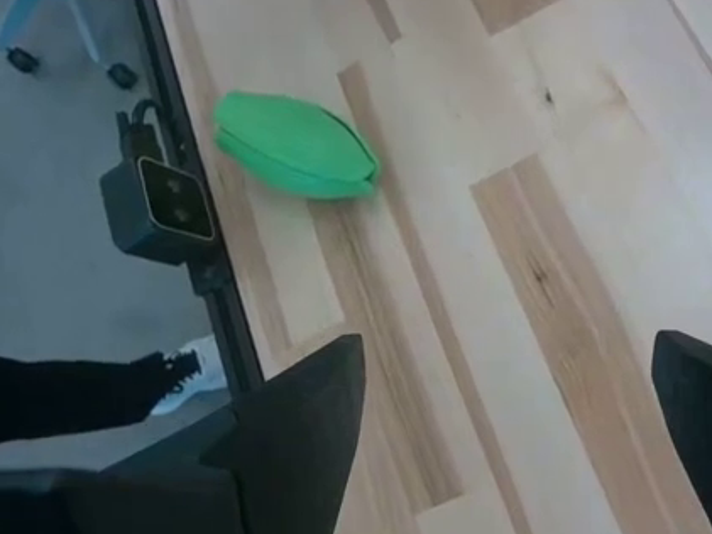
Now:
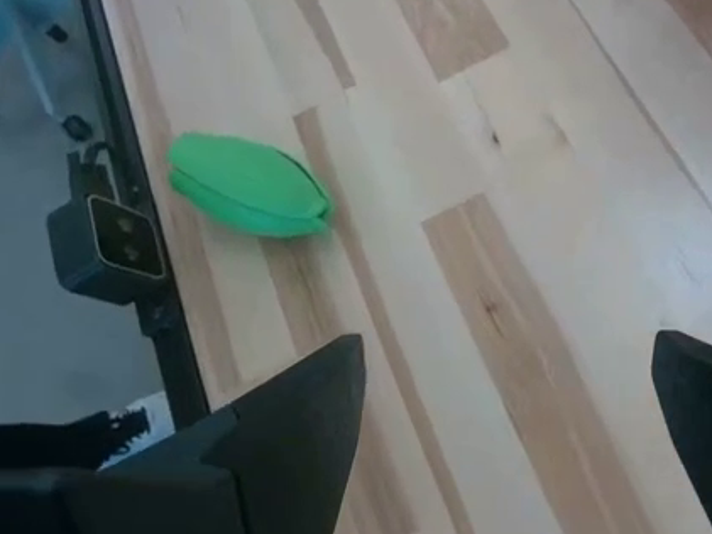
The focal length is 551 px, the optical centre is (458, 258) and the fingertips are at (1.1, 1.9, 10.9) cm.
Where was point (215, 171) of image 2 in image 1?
[261, 132]
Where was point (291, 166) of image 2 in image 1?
[337, 126]
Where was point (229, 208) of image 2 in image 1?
[275, 170]
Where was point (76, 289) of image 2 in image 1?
[131, 251]
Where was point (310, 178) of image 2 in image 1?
[356, 139]
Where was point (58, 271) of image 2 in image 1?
[112, 232]
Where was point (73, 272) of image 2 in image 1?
[127, 234]
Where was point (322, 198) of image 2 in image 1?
[368, 160]
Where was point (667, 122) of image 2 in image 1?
out of view
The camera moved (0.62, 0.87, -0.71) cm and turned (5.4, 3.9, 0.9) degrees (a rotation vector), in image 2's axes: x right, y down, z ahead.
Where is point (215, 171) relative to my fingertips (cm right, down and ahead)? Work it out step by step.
In image 1: (261, 132)
Lens distortion: small
With the camera's turn undone = (261, 132) rotated by (-5.4, -3.9, -0.9) degrees = (220, 186)
Disparity in y = 186 - 171 = 15 px
Pixels from centre = 186 - 258 = -72 px
Depth = (focal length * move down - pixels from centre * move ahead) / disparity = (551 * 0.87 - (-72) * (-0.71)) / 15 = (479.37 - 51.12) / 15 = 428.25 / 15 = 28.6 cm
Right of the camera ≈ -12.7 cm
Down from the camera ≈ -4.6 cm
From the fingertips = (right, down, depth) - fingertips = (-12.7, -4.6, 28.6) - (1.1, 1.9, 10.9) = (-13.8, -6.5, 17.7) cm
Between the fingers? no
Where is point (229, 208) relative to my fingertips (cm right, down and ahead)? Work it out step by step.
In image 1: (275, 170)
Lens distortion: small
With the camera's turn undone = (275, 170) rotated by (-5.4, -3.9, -0.9) degrees = (233, 224)
Disparity in y = 224 - 208 = 16 px
Pixels from centre = 224 - 258 = -34 px
Depth = (focal length * move down - pixels from centre * move ahead) / disparity = (551 * 0.87 - (-34) * (-0.71)) / 16 = (479.37 - 24.14) / 16 = 455.23 / 16 = 28.5 cm
Right of the camera = (x - centre x) * depth / focal length = (229 - 458) * 28.5 / 551 = -11.8 cm
Down from the camera = (y - centre y) * depth / focal length = (208 - 258) * 28.5 / 551 = -2.6 cm
From the fingertips = (right, down, depth) - fingertips = (-11.8, -2.6, 28.5) - (1.1, 1.9, 10.9) = (-12.9, -4.5, 17.6) cm
Between the fingers? no
